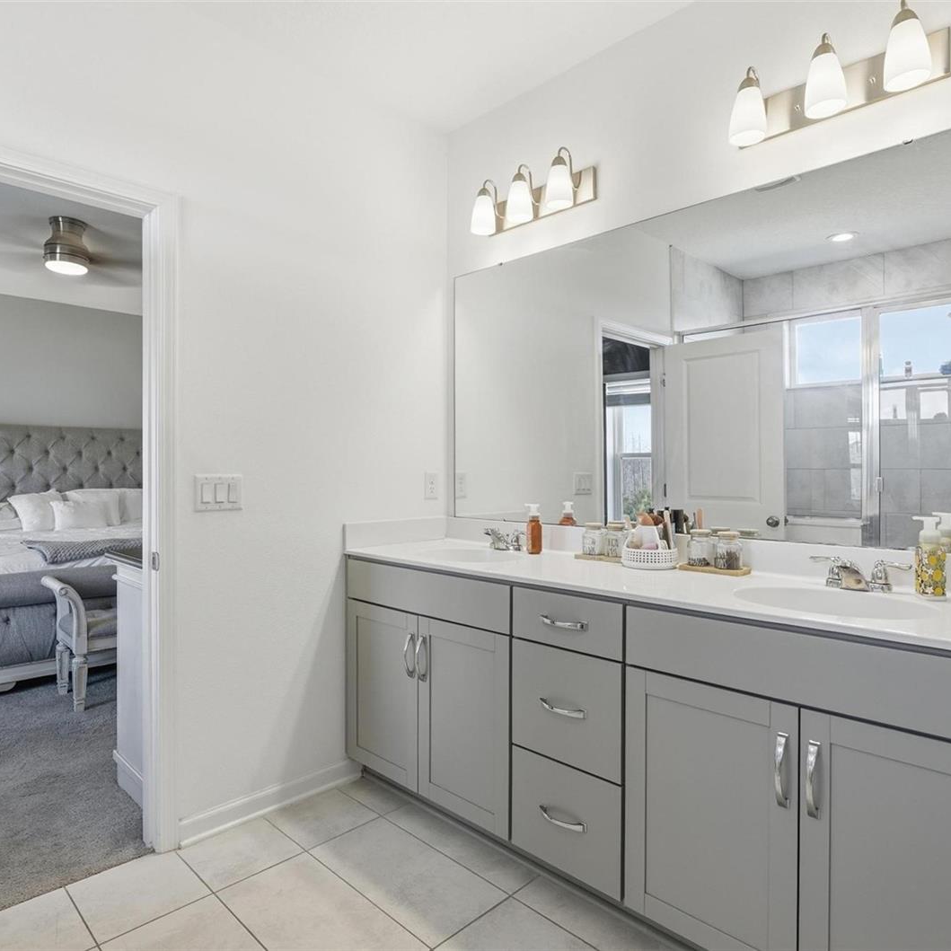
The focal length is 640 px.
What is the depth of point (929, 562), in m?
1.523
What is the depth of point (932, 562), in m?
1.523
